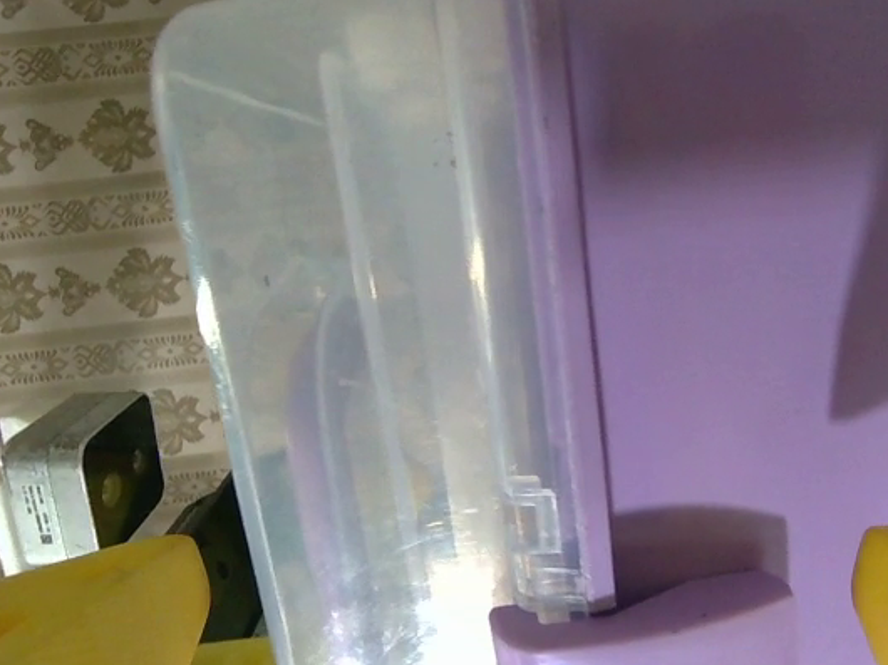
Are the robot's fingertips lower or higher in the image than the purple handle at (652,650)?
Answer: Higher
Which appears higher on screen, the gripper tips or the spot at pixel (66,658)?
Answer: The gripper tips
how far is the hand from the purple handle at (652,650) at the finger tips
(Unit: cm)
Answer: Approx. 2.1 centimetres
